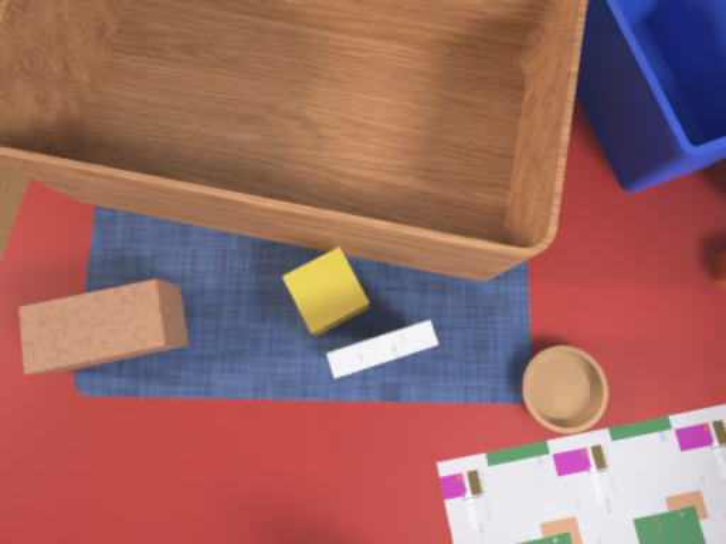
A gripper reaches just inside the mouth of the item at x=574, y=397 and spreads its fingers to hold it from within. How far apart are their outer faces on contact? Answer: 5.9 centimetres
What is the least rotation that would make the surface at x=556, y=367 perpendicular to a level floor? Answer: 90°
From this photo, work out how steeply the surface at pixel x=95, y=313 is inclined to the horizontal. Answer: 0°
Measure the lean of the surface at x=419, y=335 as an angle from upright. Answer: 90°
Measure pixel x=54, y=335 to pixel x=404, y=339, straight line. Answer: 25.3 centimetres
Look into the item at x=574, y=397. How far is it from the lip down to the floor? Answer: 0.9 centimetres
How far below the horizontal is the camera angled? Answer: 80°
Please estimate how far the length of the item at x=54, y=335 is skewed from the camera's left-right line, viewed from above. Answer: 12°
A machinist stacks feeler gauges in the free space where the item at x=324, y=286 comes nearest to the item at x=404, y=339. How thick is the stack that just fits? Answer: 1.8 centimetres
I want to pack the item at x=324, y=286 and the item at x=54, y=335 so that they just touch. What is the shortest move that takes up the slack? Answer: 9.2 centimetres
